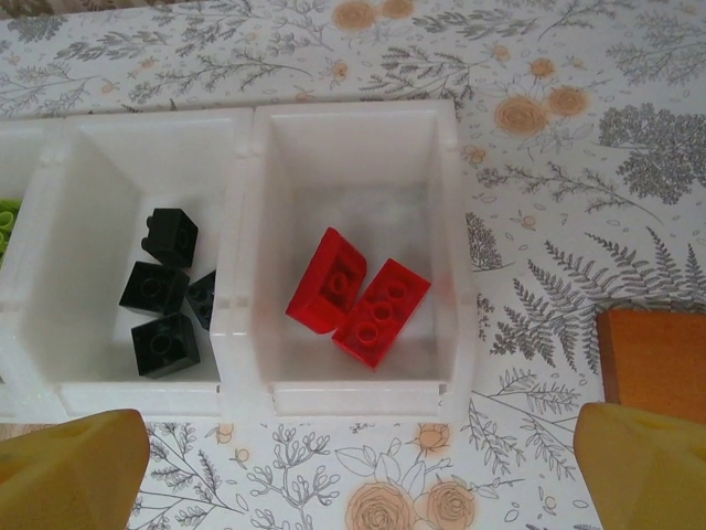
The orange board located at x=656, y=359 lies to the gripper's right.
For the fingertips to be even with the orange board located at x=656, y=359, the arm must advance 5.2 in.
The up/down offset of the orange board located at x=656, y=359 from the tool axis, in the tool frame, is 3.3 in down.
